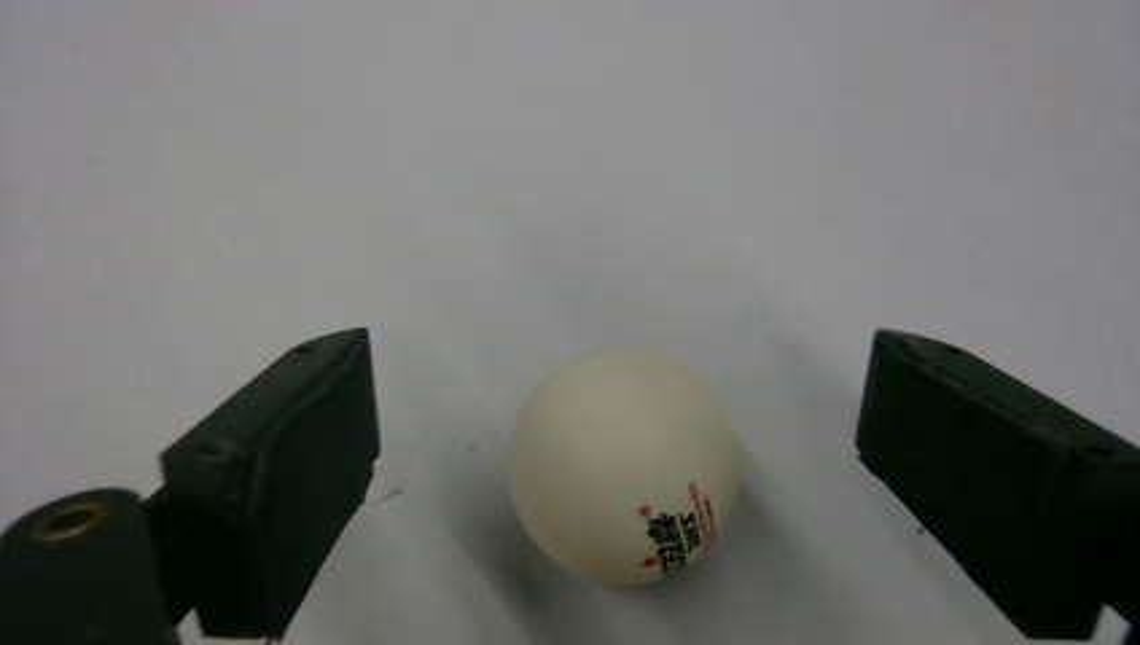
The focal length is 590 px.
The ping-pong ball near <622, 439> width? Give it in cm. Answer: about 3.7 cm
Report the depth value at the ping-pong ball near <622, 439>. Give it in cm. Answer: about 8.8 cm
